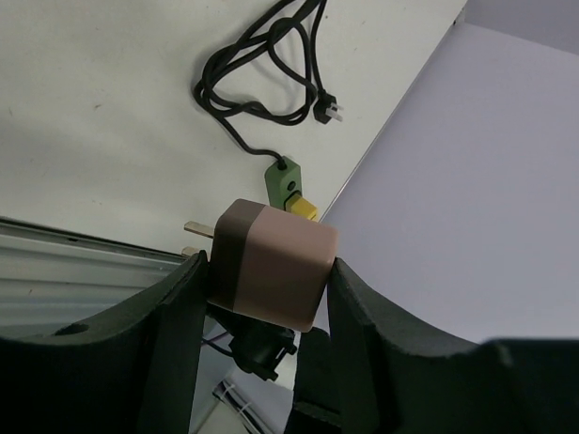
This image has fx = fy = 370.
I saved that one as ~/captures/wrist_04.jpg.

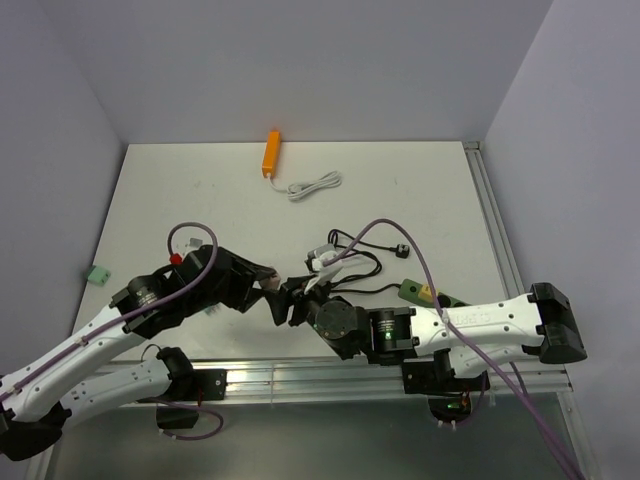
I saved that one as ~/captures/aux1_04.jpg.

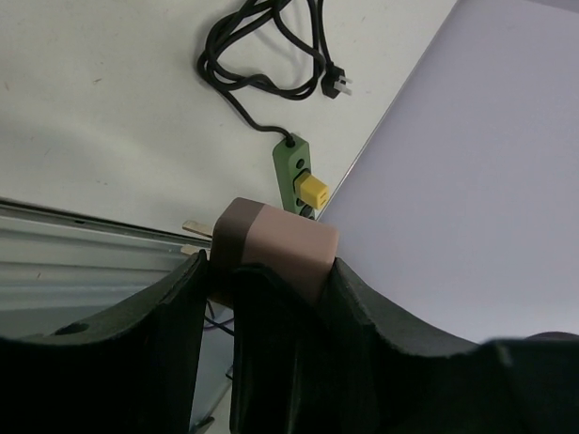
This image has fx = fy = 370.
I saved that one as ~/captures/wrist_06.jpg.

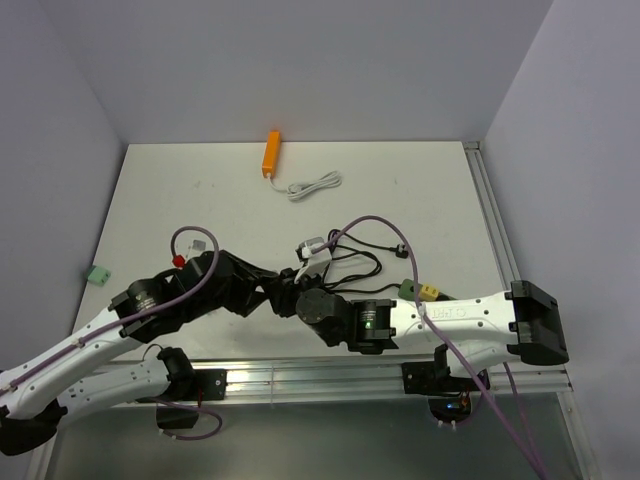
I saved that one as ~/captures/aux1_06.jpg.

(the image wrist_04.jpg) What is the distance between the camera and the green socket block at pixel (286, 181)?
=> 52.5 cm
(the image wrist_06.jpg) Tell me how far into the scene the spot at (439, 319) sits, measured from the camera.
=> 72.4 cm
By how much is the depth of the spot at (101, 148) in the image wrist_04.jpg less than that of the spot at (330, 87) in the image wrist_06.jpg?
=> 20.5 cm
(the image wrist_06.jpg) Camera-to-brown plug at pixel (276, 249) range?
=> 13.2 cm
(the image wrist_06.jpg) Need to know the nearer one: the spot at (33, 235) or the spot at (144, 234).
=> the spot at (33, 235)
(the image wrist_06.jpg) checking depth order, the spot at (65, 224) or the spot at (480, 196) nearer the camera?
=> the spot at (65, 224)
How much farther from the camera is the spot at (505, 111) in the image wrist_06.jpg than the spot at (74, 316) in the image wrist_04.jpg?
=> 35.9 cm
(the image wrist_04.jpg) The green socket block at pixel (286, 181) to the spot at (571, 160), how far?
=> 57.8 cm
